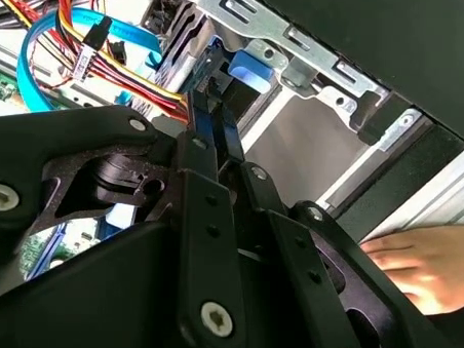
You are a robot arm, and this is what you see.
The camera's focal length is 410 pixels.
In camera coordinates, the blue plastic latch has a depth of 14.9 cm.
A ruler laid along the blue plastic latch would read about 1.7 cm.
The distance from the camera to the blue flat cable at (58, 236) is 38.9 cm.
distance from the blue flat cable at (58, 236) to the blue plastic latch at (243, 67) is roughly 30.1 cm
